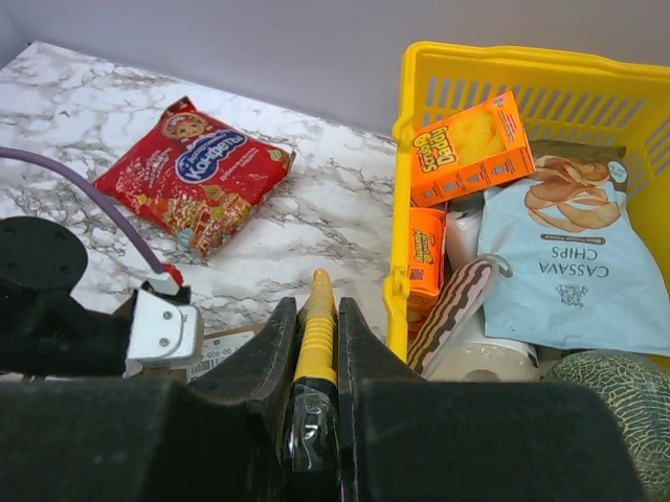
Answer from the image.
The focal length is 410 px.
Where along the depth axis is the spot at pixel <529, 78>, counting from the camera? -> Roughly 0.46 m
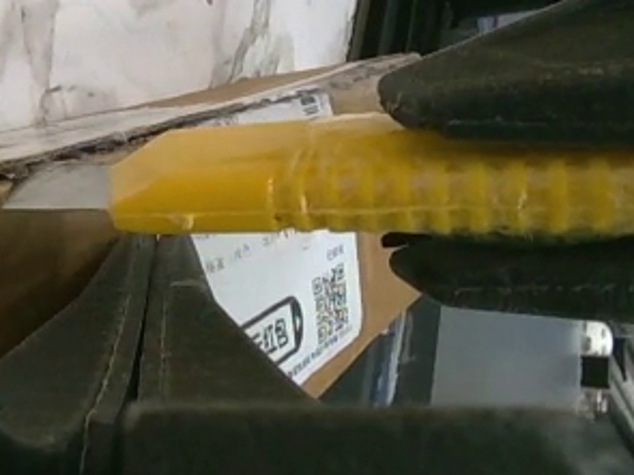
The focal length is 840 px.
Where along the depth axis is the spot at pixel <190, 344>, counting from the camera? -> Roughly 0.09 m
